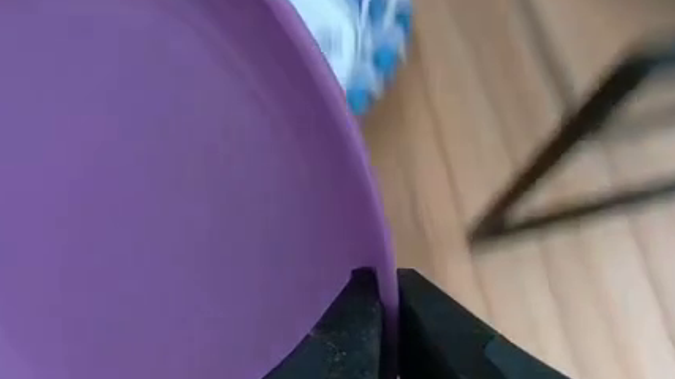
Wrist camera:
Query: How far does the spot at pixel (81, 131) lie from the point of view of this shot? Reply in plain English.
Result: Seen from the camera, the spot at pixel (81, 131) lies at a depth of 13.0 cm.
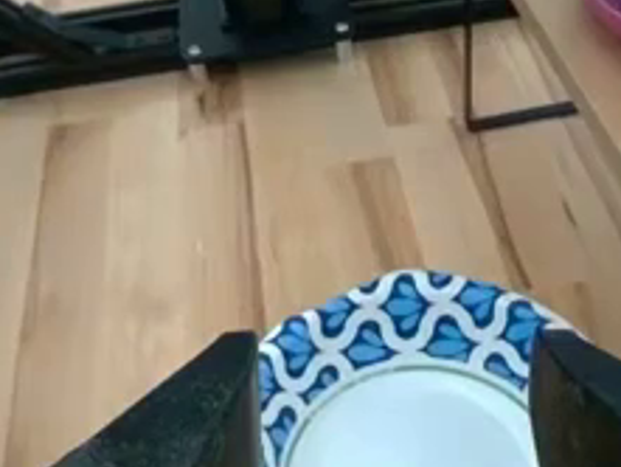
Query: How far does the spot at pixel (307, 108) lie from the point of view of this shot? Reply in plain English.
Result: Seen from the camera, the spot at pixel (307, 108) lies at a depth of 63.4 cm.
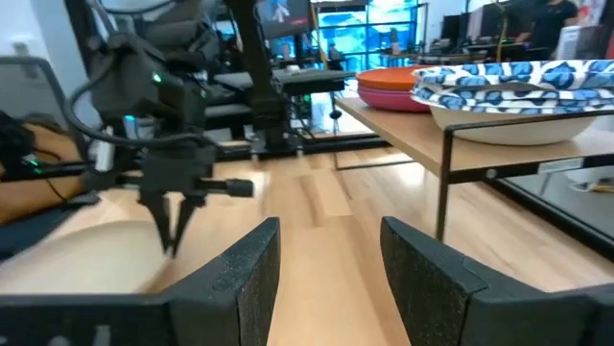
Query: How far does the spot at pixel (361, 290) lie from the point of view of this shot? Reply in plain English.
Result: Seen from the camera, the spot at pixel (361, 290) lies at a depth of 33.0 cm.
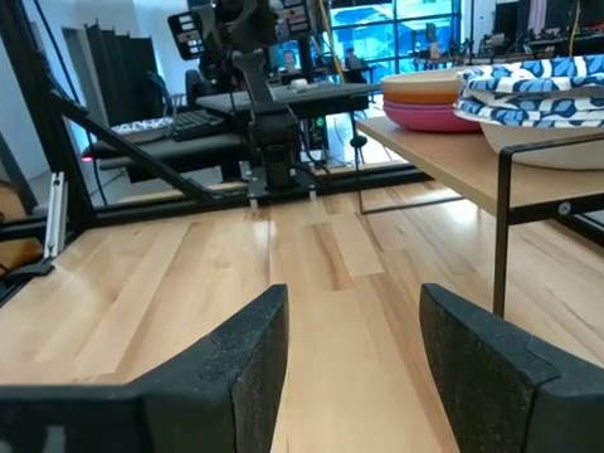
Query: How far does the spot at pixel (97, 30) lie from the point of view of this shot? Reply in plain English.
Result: Seen from the camera, the spot at pixel (97, 30) lies at a depth of 351.6 cm.
